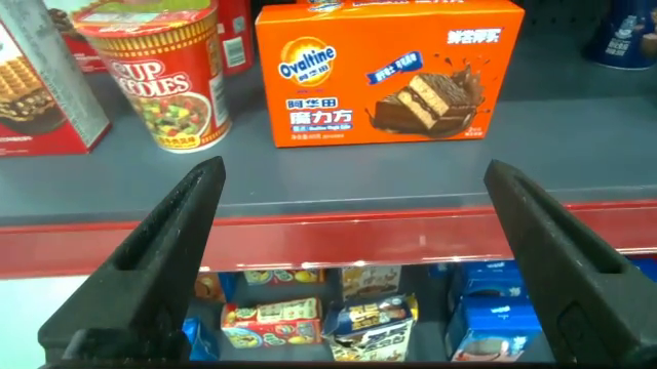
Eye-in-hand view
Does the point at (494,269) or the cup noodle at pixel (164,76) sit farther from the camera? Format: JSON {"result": "point at (494,269)"}
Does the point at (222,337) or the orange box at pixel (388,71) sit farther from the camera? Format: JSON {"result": "point at (222,337)"}
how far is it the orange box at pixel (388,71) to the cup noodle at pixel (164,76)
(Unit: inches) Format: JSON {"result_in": 6.1}
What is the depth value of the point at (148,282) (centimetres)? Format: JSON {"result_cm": 7.4}
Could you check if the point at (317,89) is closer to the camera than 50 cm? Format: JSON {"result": true}
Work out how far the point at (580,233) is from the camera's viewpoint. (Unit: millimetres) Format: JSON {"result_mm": 87}
